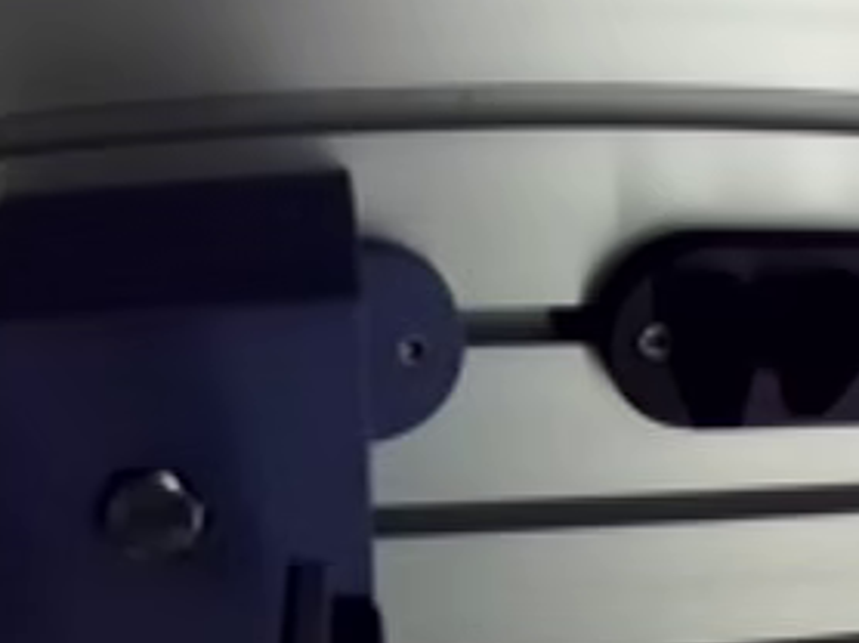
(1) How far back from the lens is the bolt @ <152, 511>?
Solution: It's about 19.8 cm away.
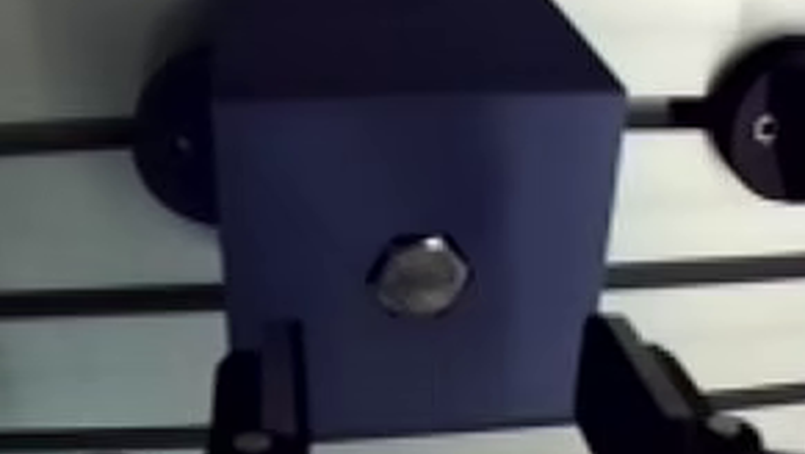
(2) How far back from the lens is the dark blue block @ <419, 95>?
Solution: It's about 18.3 cm away.
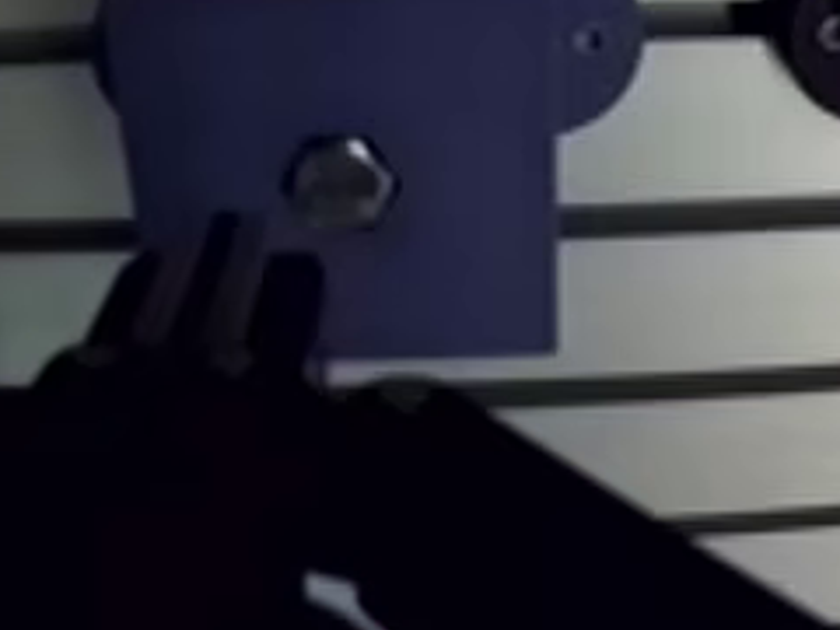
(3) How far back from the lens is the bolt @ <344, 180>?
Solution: It's about 22.8 cm away.
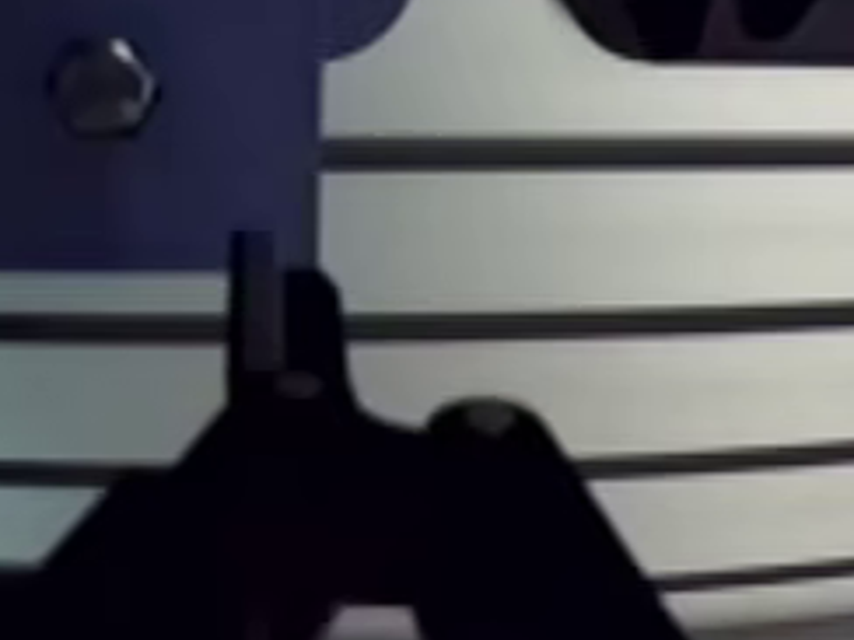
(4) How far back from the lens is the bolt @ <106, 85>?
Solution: It's about 22.5 cm away.
